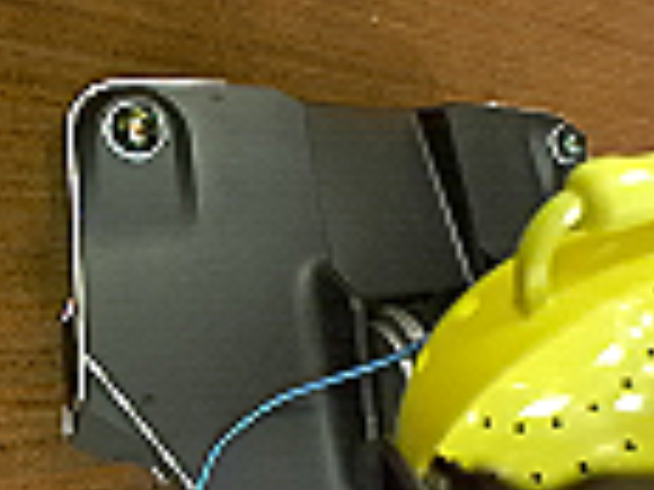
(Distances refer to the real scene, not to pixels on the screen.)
Question: distance the spot at pixel (290, 25) and the spot at pixel (98, 284)
Tell me briefly.
Answer: Roughly 48.0 centimeters in a straight line.

Question: So how far is the spot at pixel (200, 470) from the spot at pixel (273, 278)? Tell me briefly.
Answer: The distance is about 17.1 centimeters.

Question: Guess how far the spot at pixel (408, 442) is from the lens. Tell me briefly.
Answer: Close to 15.4 centimeters.

Question: Find the distance between the spot at pixel (222, 408) and the camera. Tell me briefly.
Answer: About 42.3 centimeters from the camera.

